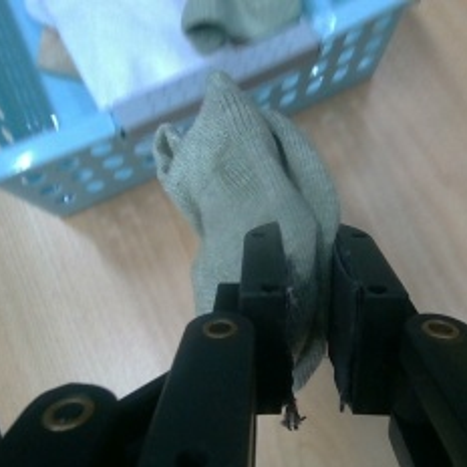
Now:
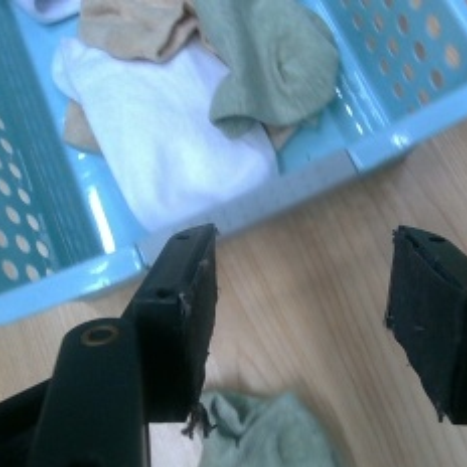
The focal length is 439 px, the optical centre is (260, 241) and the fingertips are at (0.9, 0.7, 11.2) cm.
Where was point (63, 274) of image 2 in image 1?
[33, 140]
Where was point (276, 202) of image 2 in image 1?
[244, 67]
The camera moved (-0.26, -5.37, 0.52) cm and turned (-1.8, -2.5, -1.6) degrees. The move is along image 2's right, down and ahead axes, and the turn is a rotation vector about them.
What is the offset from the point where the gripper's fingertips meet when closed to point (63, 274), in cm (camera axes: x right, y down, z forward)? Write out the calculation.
Same point in image 1: (33, 140)
Lens distortion: small
Without the rotation = (33, 140) rotated by (1.8, 2.5, 1.6) degrees = (58, 122)
Shift in y = 122 - 274 = -152 px
Pixels from centre = 122 - 241 = -119 px
Depth = (focal length × move down - pixels from centre × move ahead) / shift = (439 × (-5.37) - (-119) × 0.52) / (-152) = (-2357.43 - (-61.88)) / (-152) = -2295.55 / (-152) = 15.1 cm
Right of the camera = (x - centre x) × depth / focal length = (63 - 260) × 15.1 / 439 = -6.8 cm
Down from the camera = (y - centre y) × depth / focal length = (274 - 241) × 15.1 / 439 = 1.1 cm
From the fingertips = (right, down, depth) - fingertips = (-6.8, 1.1, 15.1) - (0.9, 0.7, 11.2) = (-7.7, 0.4, 3.9) cm
Would the fingertips close on that exact spot? no
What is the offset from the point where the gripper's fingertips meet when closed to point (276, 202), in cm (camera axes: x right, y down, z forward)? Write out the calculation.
Same point in image 1: (244, 67)
Lens distortion: small
Without the rotation = (244, 67) rotated by (1.8, 2.5, 1.6) degrees = (268, 51)
Shift in y = 51 - 202 = -151 px
Pixels from centre = 51 - 241 = -190 px
Depth = (focal length × move down - pixels from centre × move ahead) / shift = (439 × (-5.37) - (-190) × 0.52) / (-151) = (-2357.43 - (-98.8)) / (-151) = -2258.63 / (-151) = 15.0 cm
Right of the camera = (x - centre x) × depth / focal length = (276 - 260) × 15.0 / 439 = 0.5 cm
Down from the camera = (y - centre y) × depth / focal length = (202 - 241) × 15.0 / 439 = -1.3 cm
From the fingertips = (right, down, depth) - fingertips = (0.5, -1.3, 15.0) - (0.9, 0.7, 11.2) = (-0.4, -2.0, 3.8) cm
Would the fingertips close on that exact spot? no
